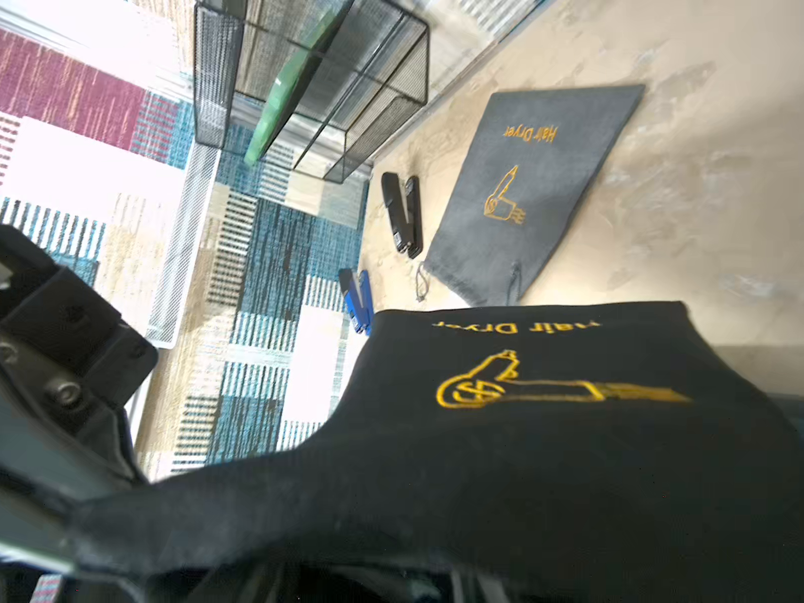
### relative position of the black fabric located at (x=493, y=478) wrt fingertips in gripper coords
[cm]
2.4 cm right, 2.6 cm up, 1.5 cm back

